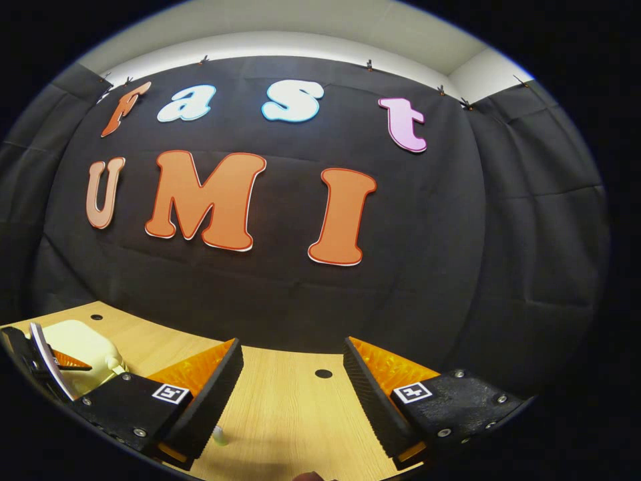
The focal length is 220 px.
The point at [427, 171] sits 24 inches from the camera.
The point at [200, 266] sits 22 inches from the camera.
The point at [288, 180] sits 22 inches from the camera.
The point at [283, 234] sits 22 inches from the camera.
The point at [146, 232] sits 20 inches from the camera.
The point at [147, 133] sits 19 inches from the camera.
